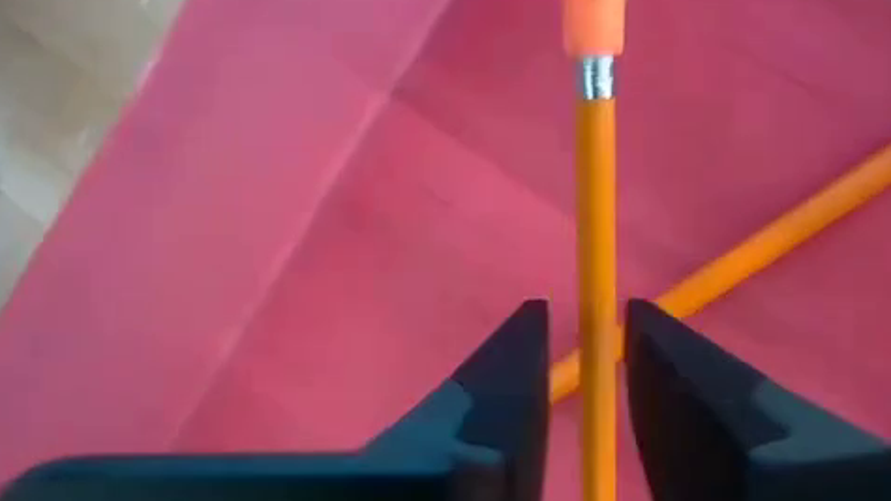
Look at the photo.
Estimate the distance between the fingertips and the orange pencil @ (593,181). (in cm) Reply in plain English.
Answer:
The distance from the fingertips to the orange pencil @ (593,181) is 2.9 cm.
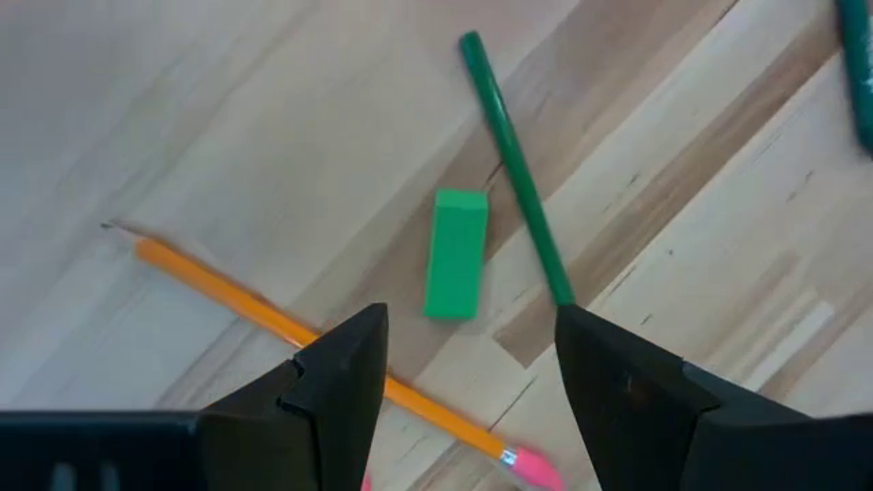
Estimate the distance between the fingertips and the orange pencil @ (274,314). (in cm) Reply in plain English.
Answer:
The distance from the fingertips to the orange pencil @ (274,314) is 9.3 cm.
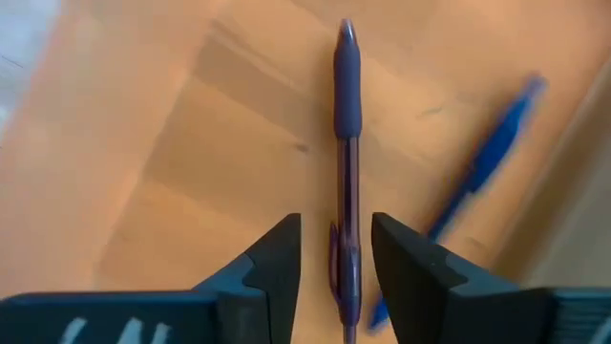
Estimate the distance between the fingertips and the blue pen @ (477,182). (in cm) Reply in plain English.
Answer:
The distance from the fingertips to the blue pen @ (477,182) is 8.3 cm.
